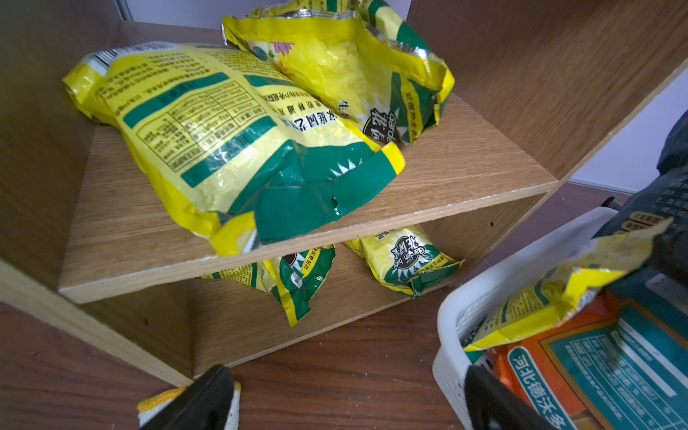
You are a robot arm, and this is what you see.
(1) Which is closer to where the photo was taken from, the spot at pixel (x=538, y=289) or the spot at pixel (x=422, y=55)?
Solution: The spot at pixel (x=422, y=55)
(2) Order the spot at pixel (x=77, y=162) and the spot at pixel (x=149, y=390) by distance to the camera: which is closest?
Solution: The spot at pixel (x=77, y=162)
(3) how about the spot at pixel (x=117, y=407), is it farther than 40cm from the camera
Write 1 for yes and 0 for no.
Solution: 0
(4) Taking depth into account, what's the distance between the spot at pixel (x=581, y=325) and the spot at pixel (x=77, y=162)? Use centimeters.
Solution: 36.3cm
